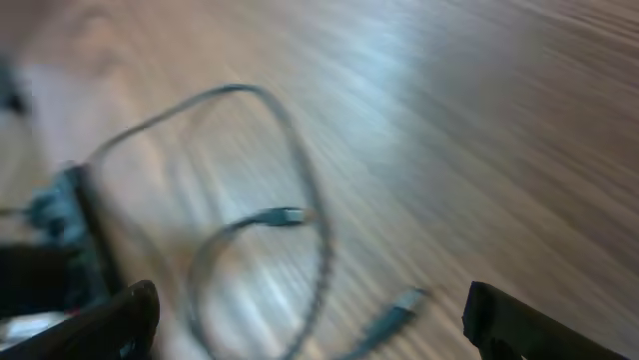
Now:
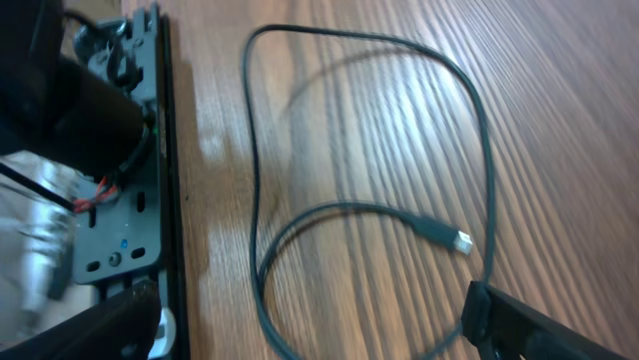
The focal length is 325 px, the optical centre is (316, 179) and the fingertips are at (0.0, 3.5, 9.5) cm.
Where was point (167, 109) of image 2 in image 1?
[95, 233]
